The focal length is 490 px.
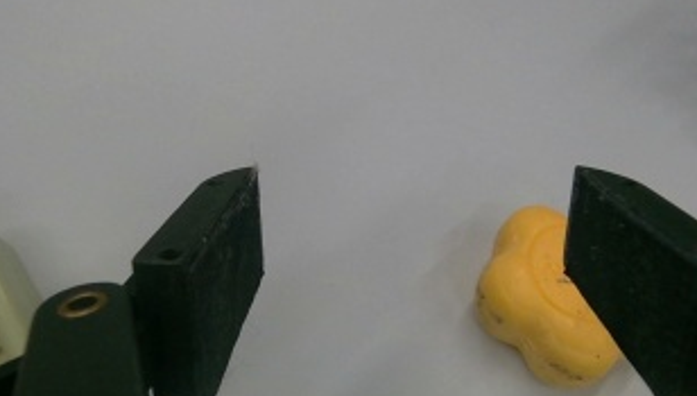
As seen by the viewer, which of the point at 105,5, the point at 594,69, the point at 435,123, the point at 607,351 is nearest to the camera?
the point at 607,351

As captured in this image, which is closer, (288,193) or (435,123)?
(288,193)

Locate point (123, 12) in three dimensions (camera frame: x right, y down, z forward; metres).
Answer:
(-0.139, -0.115, 0.301)

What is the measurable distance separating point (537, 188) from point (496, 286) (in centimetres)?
8.1

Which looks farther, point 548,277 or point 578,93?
point 578,93

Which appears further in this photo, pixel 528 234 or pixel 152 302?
pixel 528 234

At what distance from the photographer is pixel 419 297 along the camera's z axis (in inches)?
7.83

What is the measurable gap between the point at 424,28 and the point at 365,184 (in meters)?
0.13

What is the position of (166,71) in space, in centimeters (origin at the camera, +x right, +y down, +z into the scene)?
(-10.0, -7.0, 27.1)

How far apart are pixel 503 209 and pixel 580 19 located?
0.17 metres

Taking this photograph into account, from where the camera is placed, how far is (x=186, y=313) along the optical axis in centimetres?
7.0

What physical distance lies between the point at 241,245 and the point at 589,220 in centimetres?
6.5

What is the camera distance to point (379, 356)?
185 millimetres

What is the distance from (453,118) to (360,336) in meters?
0.13

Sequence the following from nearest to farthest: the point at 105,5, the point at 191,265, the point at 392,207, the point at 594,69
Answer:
the point at 191,265 → the point at 392,207 → the point at 594,69 → the point at 105,5

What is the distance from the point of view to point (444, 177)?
0.23m

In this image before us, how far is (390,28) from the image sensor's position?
299 mm

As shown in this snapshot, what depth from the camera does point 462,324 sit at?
7.59 inches

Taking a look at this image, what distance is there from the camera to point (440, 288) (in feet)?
0.66

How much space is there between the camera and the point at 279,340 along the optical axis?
18.8 centimetres

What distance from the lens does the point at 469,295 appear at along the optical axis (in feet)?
0.66

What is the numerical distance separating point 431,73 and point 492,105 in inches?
1.55

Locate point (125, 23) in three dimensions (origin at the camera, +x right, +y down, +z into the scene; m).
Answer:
(-0.134, -0.105, 0.294)
